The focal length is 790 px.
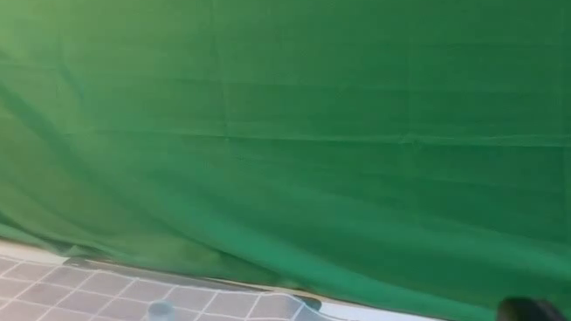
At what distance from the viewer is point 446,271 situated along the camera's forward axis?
762mm

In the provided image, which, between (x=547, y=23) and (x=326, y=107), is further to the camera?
(x=326, y=107)

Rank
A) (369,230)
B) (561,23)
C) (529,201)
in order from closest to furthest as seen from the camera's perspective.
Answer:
1. (561,23)
2. (529,201)
3. (369,230)

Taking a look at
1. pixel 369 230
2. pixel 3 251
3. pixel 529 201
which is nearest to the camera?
pixel 529 201

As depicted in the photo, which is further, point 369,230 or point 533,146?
point 369,230

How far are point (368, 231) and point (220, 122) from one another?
7.40 inches

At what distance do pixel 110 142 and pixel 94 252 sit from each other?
13.0 cm

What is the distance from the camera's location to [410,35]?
28.12 inches

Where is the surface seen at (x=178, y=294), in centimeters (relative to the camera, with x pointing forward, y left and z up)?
(81.6, 10.9, -13.7)

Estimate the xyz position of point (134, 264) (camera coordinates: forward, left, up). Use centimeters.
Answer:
(87.5, 16.6, -11.4)

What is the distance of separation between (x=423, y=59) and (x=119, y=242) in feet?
1.32

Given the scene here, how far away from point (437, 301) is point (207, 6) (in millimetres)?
367

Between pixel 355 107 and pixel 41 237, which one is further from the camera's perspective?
pixel 41 237

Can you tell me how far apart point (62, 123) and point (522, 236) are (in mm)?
506

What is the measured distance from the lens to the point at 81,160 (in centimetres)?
88.9

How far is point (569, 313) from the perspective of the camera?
729 millimetres

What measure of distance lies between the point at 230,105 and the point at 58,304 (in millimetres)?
264

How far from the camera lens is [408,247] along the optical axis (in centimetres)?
76.9

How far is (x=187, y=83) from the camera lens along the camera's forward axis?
2.674 feet

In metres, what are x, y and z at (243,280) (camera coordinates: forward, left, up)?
(0.837, 0.044, -0.127)

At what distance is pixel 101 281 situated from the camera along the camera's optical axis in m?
0.85

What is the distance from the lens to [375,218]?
2.550 ft

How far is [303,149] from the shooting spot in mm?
787
